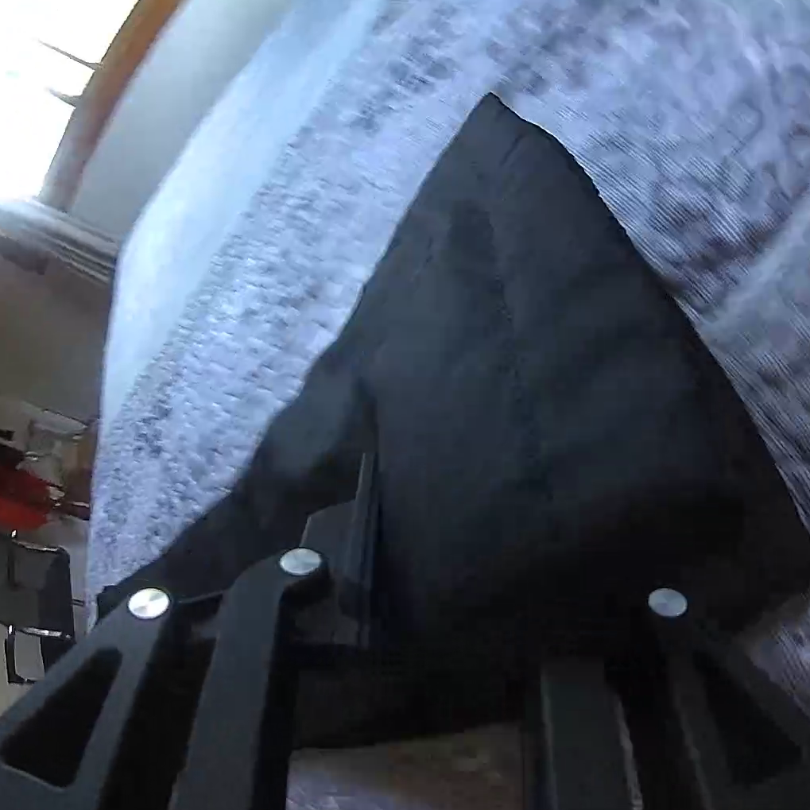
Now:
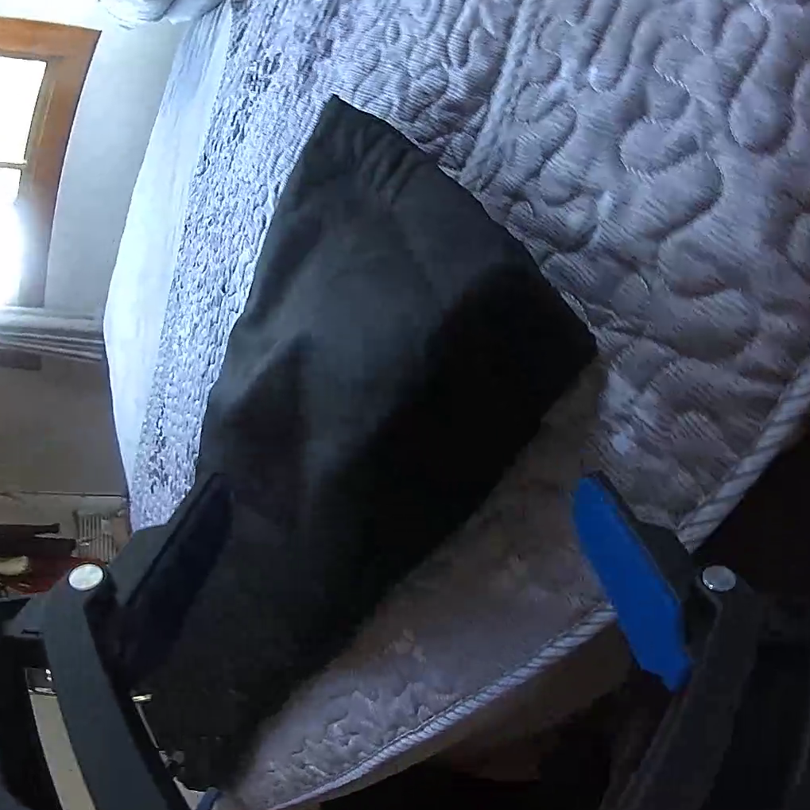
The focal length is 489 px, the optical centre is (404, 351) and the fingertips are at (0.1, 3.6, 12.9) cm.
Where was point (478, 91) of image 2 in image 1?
[750, 242]
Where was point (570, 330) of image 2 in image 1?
[795, 543]
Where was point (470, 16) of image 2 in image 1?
[767, 156]
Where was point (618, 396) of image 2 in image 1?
out of view
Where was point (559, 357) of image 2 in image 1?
[784, 565]
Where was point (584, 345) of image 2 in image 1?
out of view
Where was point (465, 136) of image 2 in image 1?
[719, 281]
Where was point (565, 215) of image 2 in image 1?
out of view
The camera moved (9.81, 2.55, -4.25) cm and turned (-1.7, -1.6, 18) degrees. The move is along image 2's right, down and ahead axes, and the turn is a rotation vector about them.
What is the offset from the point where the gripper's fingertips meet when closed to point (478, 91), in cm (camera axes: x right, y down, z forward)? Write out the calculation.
Match in image 1: (750, 242)
Lens distortion: too large to triangulate
Depth by eye ≈ 20.2 cm
Right of the camera ≈ 3.5 cm
Down from the camera ≈ -12.0 cm
Offset = (right, down, depth) − fingertips = (3.5, -12.0, 20.2) − (0.1, 3.6, 12.9) = (3.4, -15.6, 7.3) cm
Between the fingers? no
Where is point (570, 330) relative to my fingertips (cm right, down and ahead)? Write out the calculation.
Match in image 1: (795, 543)
Lens distortion: too large to triangulate
Depth by eye ≈ 15.1 cm
Right of the camera ≈ 5.4 cm
Down from the camera ≈ -0.7 cm
Offset = (right, down, depth) − fingertips = (5.4, -0.7, 15.1) − (0.1, 3.6, 12.9) = (5.3, -4.3, 2.2) cm
Between the fingers? no
